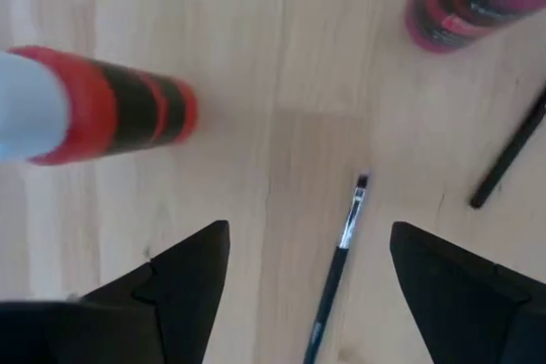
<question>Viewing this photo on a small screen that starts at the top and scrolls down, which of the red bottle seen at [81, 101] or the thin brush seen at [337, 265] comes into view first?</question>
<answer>the red bottle</answer>
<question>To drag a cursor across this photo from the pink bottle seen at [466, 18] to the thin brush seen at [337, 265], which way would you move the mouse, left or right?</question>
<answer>left</answer>
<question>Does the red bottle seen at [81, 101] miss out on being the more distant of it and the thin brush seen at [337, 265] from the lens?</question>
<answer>yes</answer>
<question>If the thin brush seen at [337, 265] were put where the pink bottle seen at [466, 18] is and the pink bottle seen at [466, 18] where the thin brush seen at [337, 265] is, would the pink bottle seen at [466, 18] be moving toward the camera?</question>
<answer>no</answer>
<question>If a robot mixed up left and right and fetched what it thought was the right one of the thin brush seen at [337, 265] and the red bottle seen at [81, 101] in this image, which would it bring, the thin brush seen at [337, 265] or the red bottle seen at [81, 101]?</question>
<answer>the red bottle</answer>
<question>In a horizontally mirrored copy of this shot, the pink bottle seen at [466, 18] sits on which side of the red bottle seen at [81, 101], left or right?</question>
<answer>left</answer>
